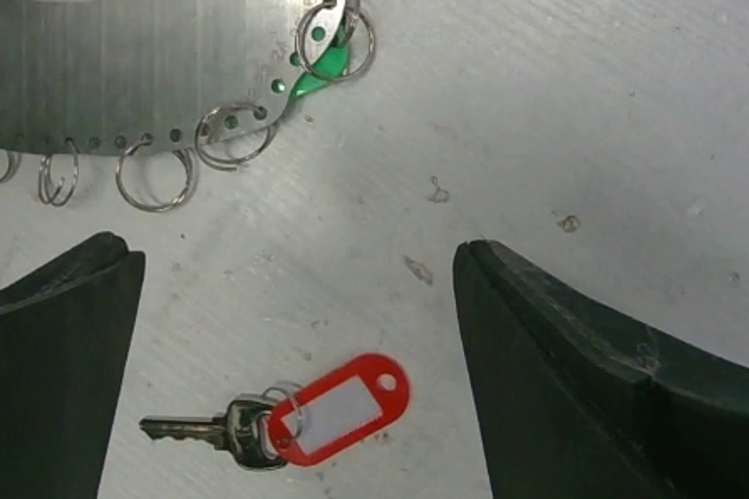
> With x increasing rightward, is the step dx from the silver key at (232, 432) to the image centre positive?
Yes
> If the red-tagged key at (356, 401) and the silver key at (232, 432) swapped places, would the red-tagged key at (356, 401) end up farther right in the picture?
No
